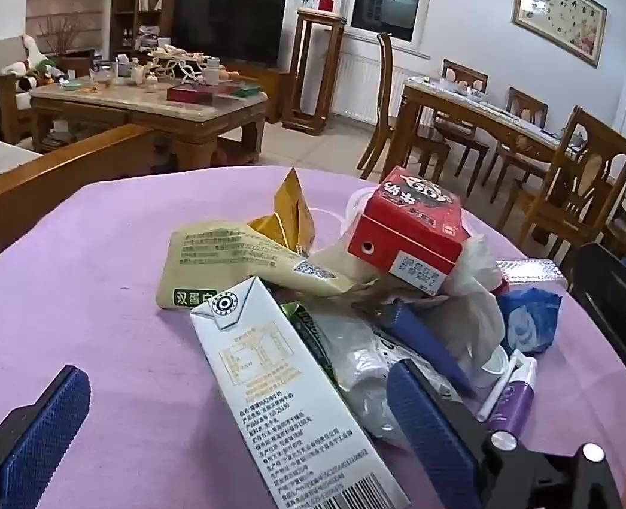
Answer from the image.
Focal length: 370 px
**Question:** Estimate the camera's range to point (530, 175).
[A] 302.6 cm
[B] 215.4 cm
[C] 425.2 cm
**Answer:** [A]

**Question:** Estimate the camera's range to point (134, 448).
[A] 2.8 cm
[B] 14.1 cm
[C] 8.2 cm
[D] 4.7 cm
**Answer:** [B]

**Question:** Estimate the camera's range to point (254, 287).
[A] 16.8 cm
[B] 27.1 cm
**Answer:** [A]

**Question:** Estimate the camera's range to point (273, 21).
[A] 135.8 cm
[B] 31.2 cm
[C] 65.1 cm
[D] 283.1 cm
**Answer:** [D]

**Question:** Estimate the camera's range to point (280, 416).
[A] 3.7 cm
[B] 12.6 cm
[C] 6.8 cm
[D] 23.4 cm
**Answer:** [B]

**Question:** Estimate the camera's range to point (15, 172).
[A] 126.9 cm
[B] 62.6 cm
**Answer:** [B]

